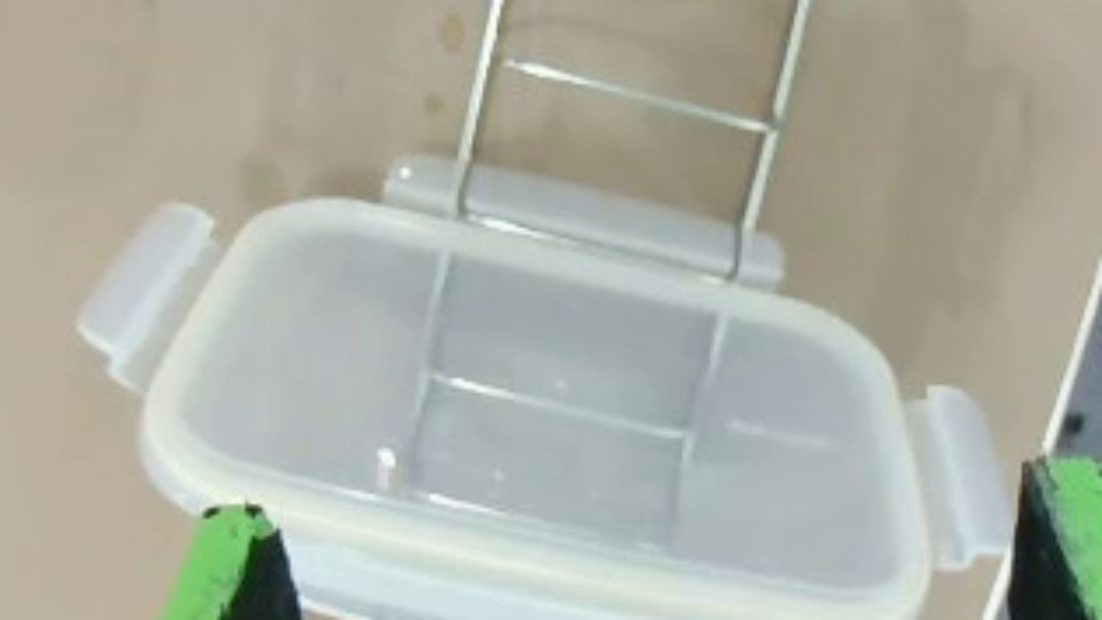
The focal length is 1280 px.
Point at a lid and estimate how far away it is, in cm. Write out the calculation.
Location: (453, 401)
Edges: (172, 343), (920, 511)
Size in pixels = sqrt((920 - 172)^2 + (511 - 343)^2) = 767 px
Actual size: about 18.5 cm
Distance from the camera = focal length * actual size / size in pixels = 1280 * 18.5 / 767 = 30.9 cm
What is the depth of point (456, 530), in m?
0.254
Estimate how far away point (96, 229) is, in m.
0.391
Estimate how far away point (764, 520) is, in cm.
28.7
